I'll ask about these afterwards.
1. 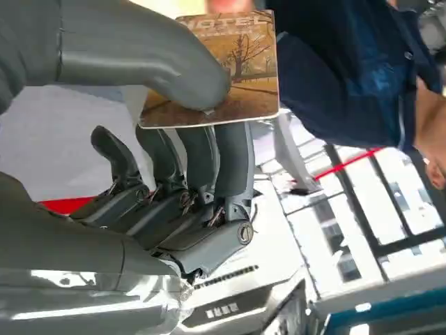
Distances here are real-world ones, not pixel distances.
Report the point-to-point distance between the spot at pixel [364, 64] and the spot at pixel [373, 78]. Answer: ~28 millimetres
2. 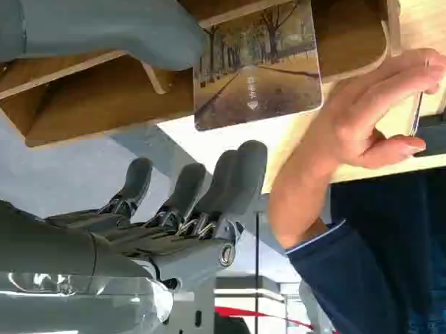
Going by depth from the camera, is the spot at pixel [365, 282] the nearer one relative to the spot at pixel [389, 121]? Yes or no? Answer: no
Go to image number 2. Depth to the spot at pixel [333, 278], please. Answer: ~444 millimetres
